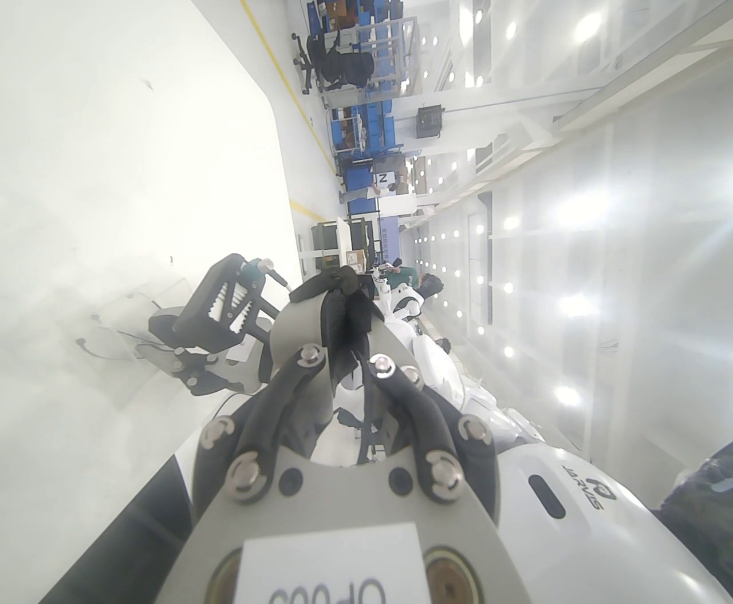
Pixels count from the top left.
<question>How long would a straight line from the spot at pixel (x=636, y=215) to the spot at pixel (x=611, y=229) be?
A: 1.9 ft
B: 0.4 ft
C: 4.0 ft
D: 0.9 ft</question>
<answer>D</answer>
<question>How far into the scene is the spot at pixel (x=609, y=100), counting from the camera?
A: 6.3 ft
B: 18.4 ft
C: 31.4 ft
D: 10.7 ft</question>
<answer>D</answer>
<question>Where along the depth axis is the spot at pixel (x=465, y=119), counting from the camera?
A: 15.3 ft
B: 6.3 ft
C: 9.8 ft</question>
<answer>A</answer>
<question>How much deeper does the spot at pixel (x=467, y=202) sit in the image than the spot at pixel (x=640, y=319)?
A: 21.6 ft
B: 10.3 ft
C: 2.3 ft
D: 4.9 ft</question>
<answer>B</answer>
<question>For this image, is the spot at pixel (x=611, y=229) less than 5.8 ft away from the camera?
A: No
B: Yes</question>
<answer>A</answer>
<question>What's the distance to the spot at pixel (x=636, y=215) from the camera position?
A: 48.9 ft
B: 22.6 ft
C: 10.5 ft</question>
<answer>C</answer>
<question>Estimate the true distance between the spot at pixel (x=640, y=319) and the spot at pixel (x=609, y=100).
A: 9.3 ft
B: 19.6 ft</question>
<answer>A</answer>
